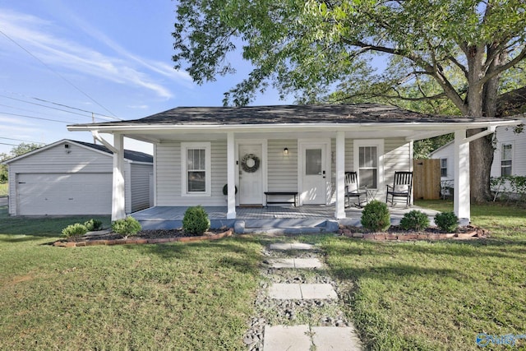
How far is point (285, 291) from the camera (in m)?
3.135
